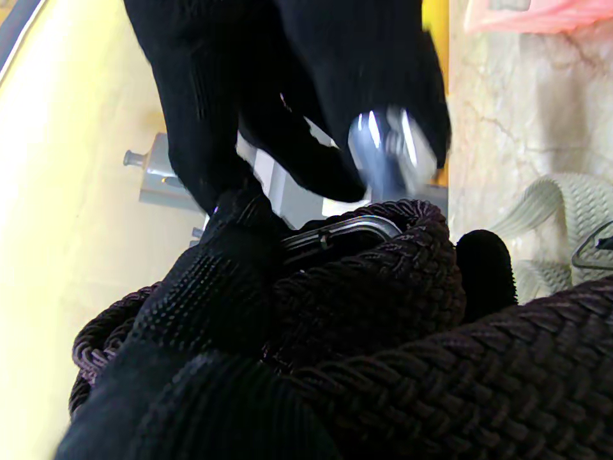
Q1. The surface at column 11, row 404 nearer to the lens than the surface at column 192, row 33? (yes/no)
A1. no

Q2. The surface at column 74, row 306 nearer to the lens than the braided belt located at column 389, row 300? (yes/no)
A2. no

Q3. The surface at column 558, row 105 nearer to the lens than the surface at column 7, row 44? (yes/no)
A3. yes

